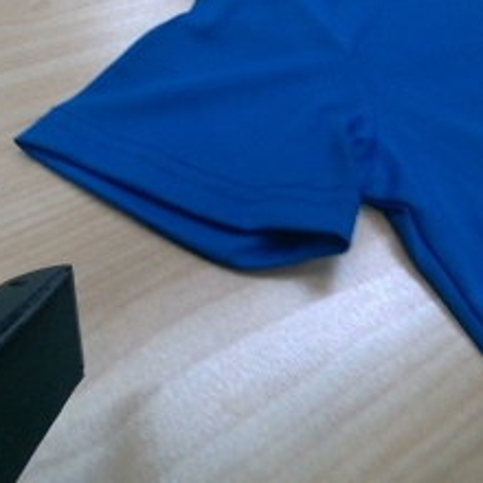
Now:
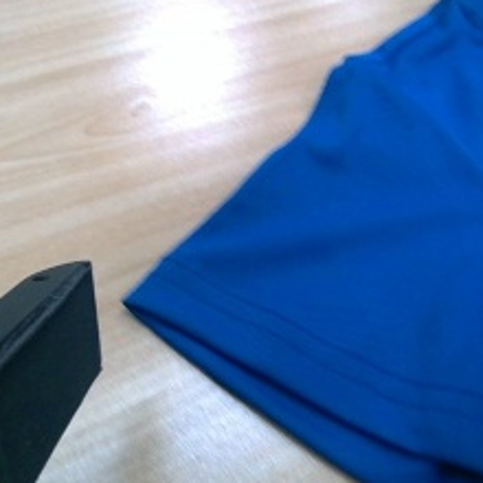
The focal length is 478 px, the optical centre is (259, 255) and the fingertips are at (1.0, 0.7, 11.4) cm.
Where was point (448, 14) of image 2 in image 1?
out of view
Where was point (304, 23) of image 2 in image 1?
out of view
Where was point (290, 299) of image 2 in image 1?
[163, 136]
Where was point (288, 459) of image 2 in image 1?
[149, 247]
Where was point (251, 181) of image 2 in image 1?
[135, 51]
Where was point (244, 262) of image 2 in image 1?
[125, 110]
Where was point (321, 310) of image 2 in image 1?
[188, 143]
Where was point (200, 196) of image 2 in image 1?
[91, 67]
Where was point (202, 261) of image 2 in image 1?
[88, 110]
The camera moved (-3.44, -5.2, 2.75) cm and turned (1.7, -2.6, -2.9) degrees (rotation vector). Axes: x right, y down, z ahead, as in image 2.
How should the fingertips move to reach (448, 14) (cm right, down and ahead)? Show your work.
Match in image 1: out of view, so can't triangulate
Depth ≈ 22.1 cm
Right of the camera ≈ 8.9 cm
Down from the camera ≈ -11.2 cm
Offset = (right, down, depth) − fingertips = (8.9, -11.2, 22.1) − (1.0, 0.7, 11.4) = (7.9, -11.9, 10.7) cm
Between the fingers? no
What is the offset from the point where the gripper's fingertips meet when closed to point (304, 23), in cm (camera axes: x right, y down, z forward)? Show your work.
Match in image 1: out of view, so can't triangulate
Depth ≈ 22.9 cm
Right of the camera = (x − centre x) × depth / focal length = (304 − 259) × 22.9 / 478 = 2.2 cm
Down from the camera = (y − centre y) × depth / focal length = (23 − 255) × 22.9 / 478 = -11.1 cm
Offset = (right, down, depth) − fingertips = (2.2, -11.1, 22.9) − (1.0, 0.7, 11.4) = (1.2, -11.8, 11.5) cm
Between the fingers? no
